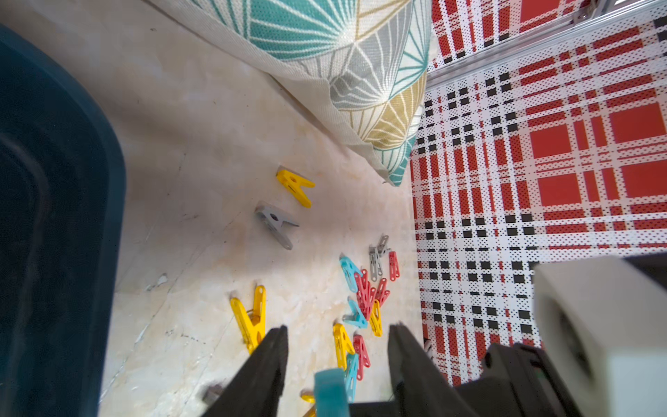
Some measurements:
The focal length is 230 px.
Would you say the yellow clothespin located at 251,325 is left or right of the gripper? Left
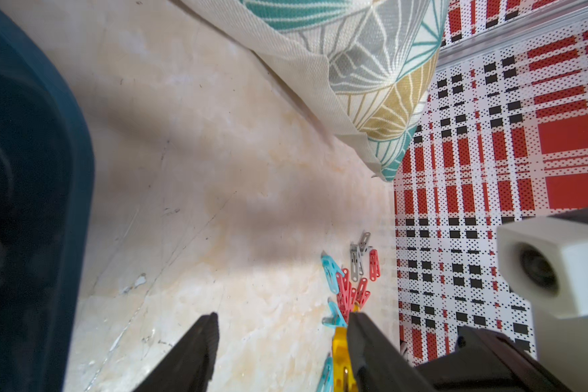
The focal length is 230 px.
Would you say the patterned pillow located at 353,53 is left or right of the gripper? Right
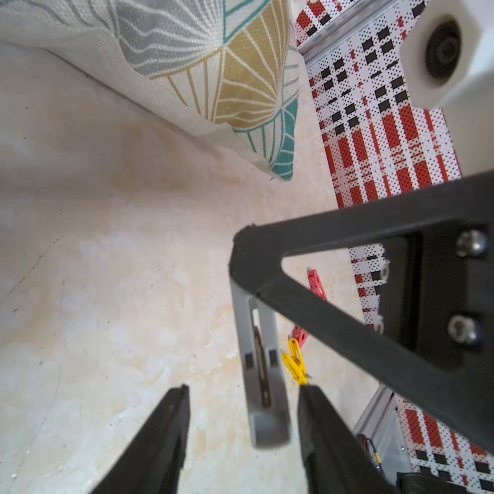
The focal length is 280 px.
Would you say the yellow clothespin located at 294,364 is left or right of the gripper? Right
